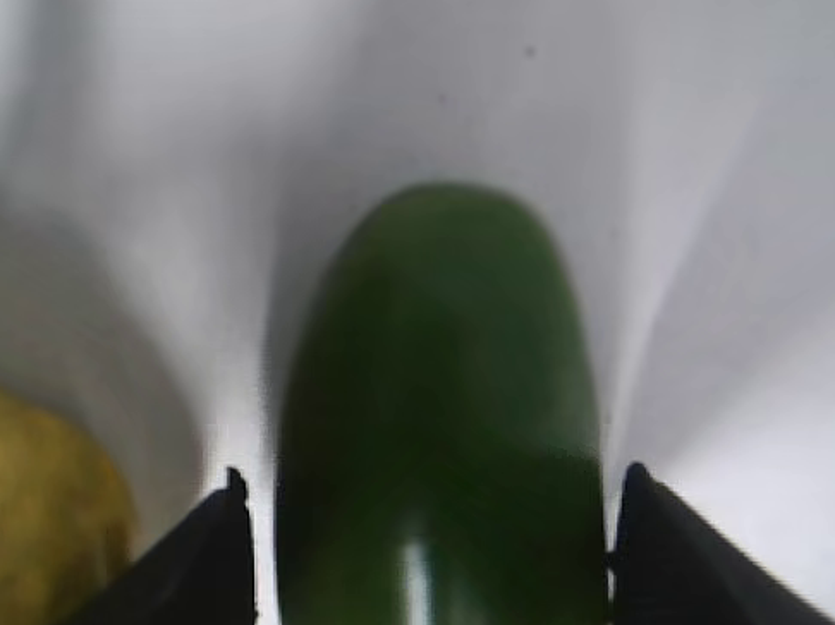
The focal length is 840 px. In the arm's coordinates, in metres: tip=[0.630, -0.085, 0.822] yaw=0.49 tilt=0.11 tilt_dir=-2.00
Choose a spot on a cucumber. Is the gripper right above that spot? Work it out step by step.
Cucumber: pixel (438, 412)
Spot straight below the gripper: (432, 542)
Gap right in the image ≈ 0.001 m
Gap up in the image ≈ 0.023 m
Image right, in the arm's axes = (cos(yaw), sin(yaw)) = (cos(0.49), sin(0.49)) = (0.882, 0.471)
Image up, in the arm's axes = (-sin(yaw), cos(yaw)) = (-0.471, 0.882)
Move = gap right × image right + gap up × image up = 0.001 × (0.882, 0.471) + 0.023 × (-0.471, 0.882) = (-0.010, 0.021) m
Target = tip + move = (0.630, -0.085) + (-0.010, 0.021) = (0.620, -0.064) m
Length of the move = √((-0.010)² + 0.021²) = 0.023 m
Lined up (within 0.02 m)? 0.023 ≥ 0.02, so no
